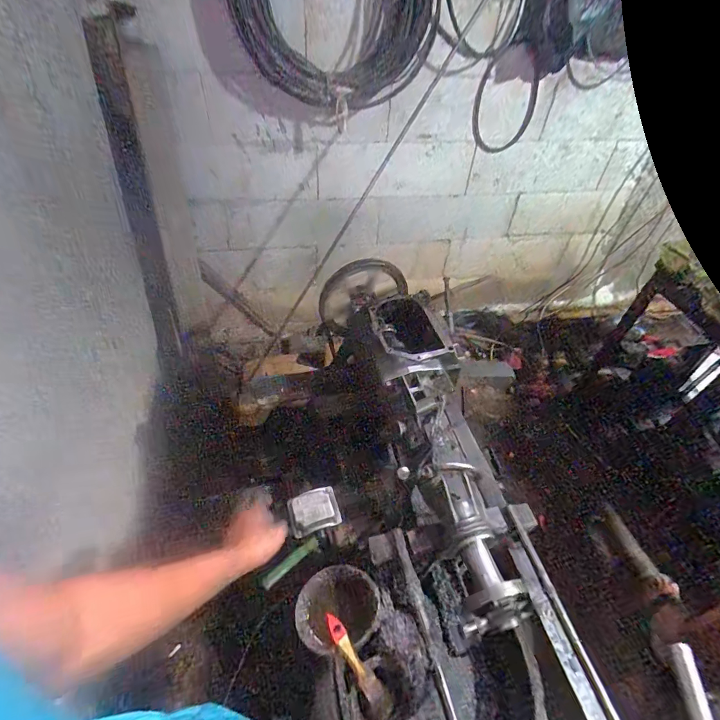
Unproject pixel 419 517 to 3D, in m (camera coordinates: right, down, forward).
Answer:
(0.101, 0.267, 0.683)

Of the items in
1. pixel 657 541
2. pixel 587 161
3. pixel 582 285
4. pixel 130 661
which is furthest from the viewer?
pixel 582 285

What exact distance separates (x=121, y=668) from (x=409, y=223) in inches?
61.23

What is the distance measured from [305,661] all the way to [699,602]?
1.296 metres

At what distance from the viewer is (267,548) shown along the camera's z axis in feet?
1.902

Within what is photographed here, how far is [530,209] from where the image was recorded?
1680 mm

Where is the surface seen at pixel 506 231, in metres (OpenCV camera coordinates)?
(0.632, -0.555, 1.730)

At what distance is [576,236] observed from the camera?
182.3 centimetres

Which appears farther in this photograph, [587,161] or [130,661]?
[587,161]

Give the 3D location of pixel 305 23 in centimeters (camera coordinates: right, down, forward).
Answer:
(-14.1, -86.5, 103.3)

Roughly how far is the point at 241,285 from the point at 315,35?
87.1 cm

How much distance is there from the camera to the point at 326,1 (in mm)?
1057

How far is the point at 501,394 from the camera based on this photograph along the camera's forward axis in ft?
5.731

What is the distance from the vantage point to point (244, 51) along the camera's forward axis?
78.0cm

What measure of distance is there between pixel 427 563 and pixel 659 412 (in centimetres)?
135.2

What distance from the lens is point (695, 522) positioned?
4.295 ft

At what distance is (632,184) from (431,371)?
157.5 centimetres

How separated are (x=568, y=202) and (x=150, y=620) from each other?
1.927 metres

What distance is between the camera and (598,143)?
1554 millimetres

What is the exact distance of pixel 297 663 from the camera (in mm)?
582

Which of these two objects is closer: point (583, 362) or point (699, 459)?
point (699, 459)

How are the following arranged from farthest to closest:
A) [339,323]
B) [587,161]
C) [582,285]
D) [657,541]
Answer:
1. [582,285]
2. [587,161]
3. [657,541]
4. [339,323]

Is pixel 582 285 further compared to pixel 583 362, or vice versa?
pixel 582 285
